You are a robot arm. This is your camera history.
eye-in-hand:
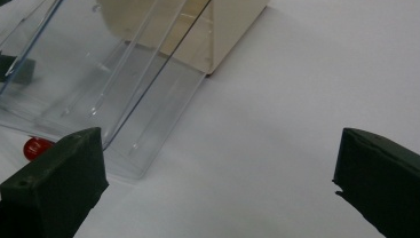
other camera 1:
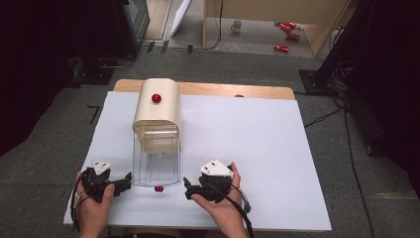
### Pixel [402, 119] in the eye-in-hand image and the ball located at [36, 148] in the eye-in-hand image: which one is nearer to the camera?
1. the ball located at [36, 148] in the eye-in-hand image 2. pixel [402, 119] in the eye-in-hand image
1. the ball located at [36, 148] in the eye-in-hand image

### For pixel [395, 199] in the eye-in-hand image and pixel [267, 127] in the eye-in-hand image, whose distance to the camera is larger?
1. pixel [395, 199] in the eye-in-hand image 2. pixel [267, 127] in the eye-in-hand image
2. pixel [267, 127] in the eye-in-hand image

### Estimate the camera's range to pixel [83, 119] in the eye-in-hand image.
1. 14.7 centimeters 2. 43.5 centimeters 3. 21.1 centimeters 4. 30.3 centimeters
3. 21.1 centimeters

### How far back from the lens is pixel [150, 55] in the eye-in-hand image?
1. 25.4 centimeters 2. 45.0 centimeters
1. 25.4 centimeters

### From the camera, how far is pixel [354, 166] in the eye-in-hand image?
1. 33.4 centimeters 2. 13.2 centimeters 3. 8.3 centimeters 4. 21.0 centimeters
3. 8.3 centimeters

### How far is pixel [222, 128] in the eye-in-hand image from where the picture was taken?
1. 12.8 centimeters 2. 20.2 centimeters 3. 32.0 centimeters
2. 20.2 centimeters

